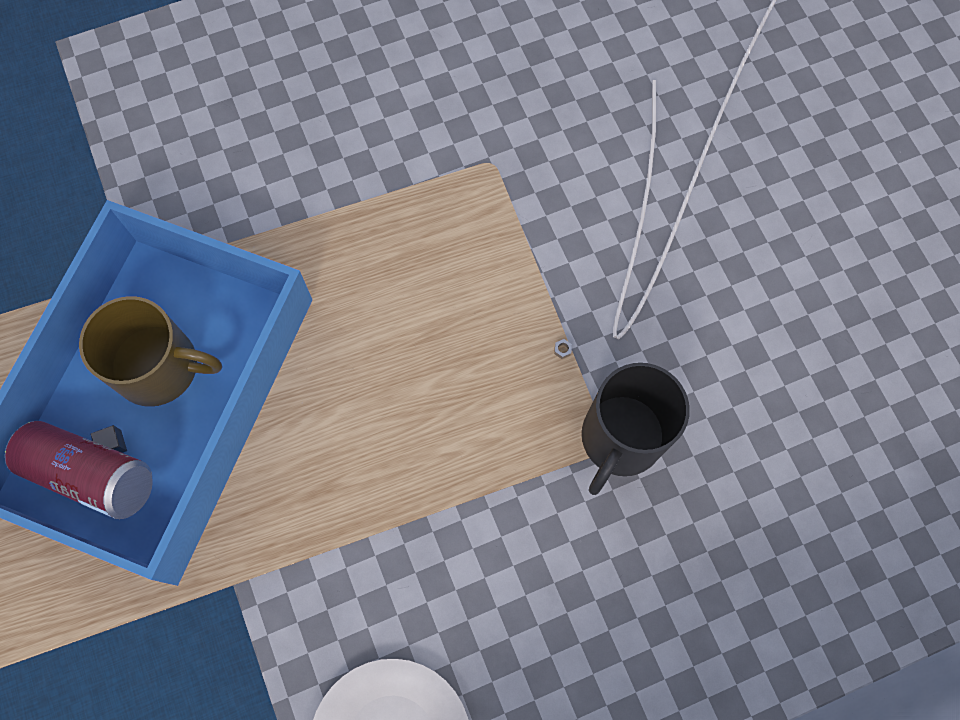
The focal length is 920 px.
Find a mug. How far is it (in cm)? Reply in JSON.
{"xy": [634, 420], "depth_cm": 89.1}
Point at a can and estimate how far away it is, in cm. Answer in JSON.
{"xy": [79, 469], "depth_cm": 79.1}
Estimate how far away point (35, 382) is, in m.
0.856
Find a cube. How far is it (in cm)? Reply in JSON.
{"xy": [110, 438], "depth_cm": 85.8}
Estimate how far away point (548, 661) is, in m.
0.829
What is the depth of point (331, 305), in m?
0.927
